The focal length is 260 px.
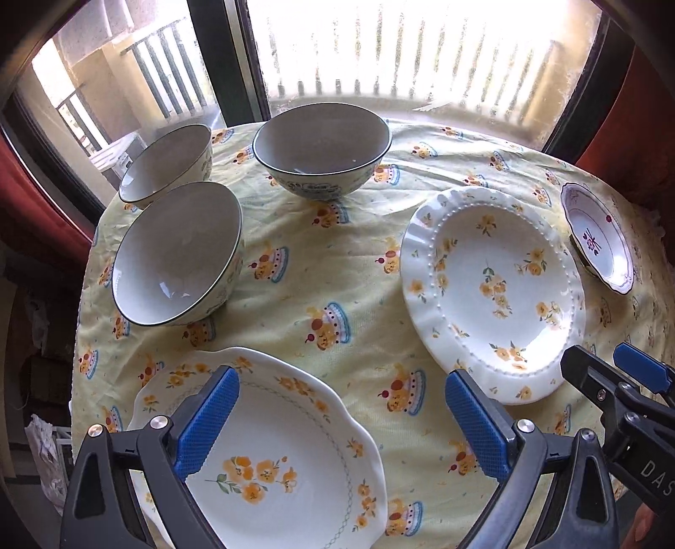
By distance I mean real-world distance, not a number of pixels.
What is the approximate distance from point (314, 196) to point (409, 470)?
0.244 m

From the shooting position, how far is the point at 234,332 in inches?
8.16

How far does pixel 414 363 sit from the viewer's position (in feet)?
0.642

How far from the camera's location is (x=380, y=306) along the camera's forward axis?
211 millimetres

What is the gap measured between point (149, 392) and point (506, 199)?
1.241ft

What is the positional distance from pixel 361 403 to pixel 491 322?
13.1cm

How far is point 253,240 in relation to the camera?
241 millimetres

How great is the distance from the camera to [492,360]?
17.0 cm

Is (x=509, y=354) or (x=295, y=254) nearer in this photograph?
(x=509, y=354)

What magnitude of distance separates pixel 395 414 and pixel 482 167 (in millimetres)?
320

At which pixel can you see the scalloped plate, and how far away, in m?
(270,456), 0.168 m

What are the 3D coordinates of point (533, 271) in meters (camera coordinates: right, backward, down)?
(0.200, -0.213, -0.025)

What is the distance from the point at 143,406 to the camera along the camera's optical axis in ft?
0.502

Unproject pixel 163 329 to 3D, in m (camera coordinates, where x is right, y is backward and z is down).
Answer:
(-0.170, -0.207, 0.033)

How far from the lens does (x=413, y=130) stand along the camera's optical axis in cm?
30.6

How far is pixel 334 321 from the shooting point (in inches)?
8.08

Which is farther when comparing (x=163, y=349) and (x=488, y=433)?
(x=163, y=349)

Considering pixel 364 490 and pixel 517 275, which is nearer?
pixel 364 490
